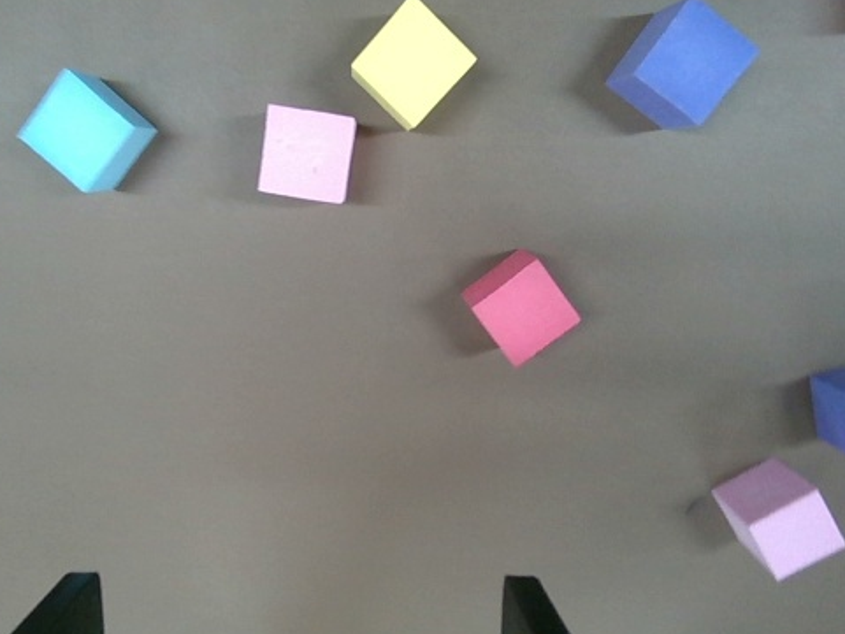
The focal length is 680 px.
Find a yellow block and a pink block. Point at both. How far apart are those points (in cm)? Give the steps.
Yellow block: at (415, 60), depth ≈ 45.6 cm
Pink block: at (517, 301), depth ≈ 50.3 cm
Offset across the image ≈ 17.7 cm
Depth offset = 50.3 − 45.6 = 4.7 cm
Straight-line distance = √(offset across the image² + depth offset²) = √(17.7² + 4.7²) = 18.3 cm
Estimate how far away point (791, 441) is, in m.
0.595
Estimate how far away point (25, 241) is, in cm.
55.9
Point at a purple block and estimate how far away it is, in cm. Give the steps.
Location: (310, 146)
Edges: (263, 148), (350, 160)
Apparent size = √((350 − 263)² + (160 − 148)²) = 88 px
True size ≈ 6.1 cm
Depth = focal length × true size ÷ apparent size = 680 × 6.1 ÷ 88 = 47.1 cm
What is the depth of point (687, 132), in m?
0.523
